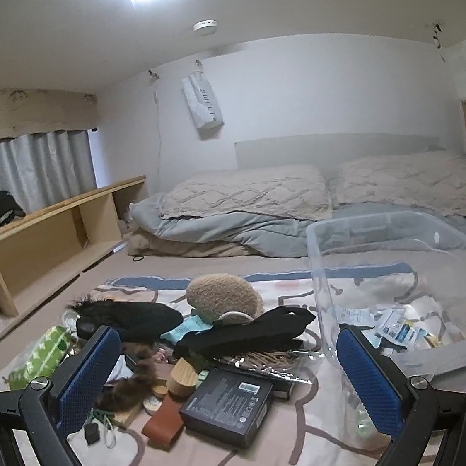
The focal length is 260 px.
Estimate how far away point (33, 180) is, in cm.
91.2
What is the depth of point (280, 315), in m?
0.418
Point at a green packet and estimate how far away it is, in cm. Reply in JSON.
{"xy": [49, 351], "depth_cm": 37.3}
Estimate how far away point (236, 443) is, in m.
0.263
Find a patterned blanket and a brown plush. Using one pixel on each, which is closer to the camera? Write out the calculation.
Patterned blanket: pixel (307, 456), depth ~ 23.4 cm
Brown plush: pixel (215, 295), depth ~ 47.5 cm
Depths: 23.4 < 47.5
Answer: patterned blanket
